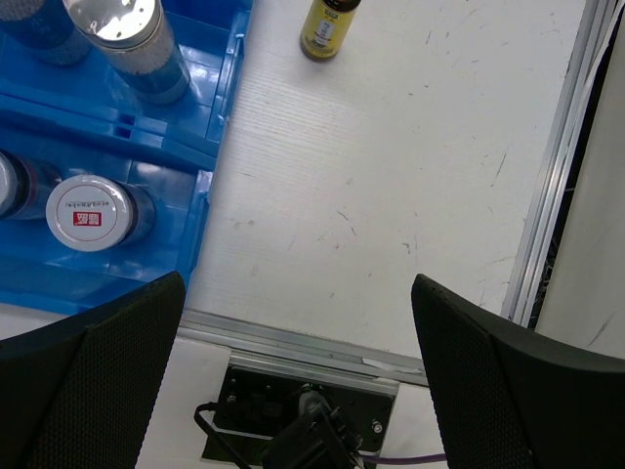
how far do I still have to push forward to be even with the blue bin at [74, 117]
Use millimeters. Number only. 165
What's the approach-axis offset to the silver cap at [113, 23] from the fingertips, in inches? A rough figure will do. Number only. 7
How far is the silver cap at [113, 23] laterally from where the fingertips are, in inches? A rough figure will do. 5 left
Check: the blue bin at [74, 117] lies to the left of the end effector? yes
